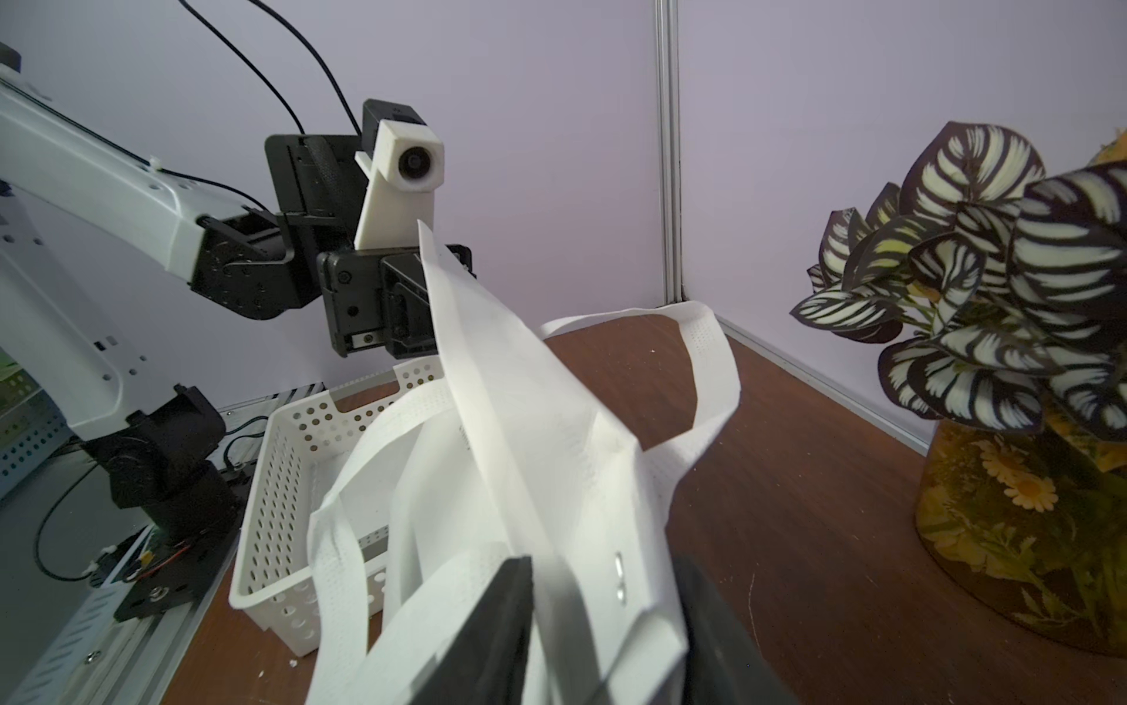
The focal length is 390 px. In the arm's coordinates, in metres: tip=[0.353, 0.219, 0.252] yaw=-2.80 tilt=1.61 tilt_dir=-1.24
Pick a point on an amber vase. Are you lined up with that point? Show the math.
Amber vase: pixel (1023, 500)
Where the gripper would land if lowered vertically: (585, 580)
Gap right in the picture ≈ 0.264 m
Gap up in the picture ≈ 0.131 m
Picture right, in the arm's axes = (cos(yaw), sin(yaw)) = (cos(-2.80), sin(-2.80)) = (-0.942, -0.335)
Picture up, in the arm's axes = (-sin(yaw), cos(yaw)) = (0.335, -0.942)
Move = gap right × picture right + gap up × picture up = 0.264 × (-0.942, -0.335) + 0.131 × (0.335, -0.942) = (-0.205, -0.212) m
Goal = tip + move = (0.353, 0.219) + (-0.205, -0.212) = (0.148, 0.007) m
Distance to move = √((-0.205)² + (-0.212)²) = 0.295 m
Lined up (within 0.02 m)? 0.295 ≥ 0.02, so no
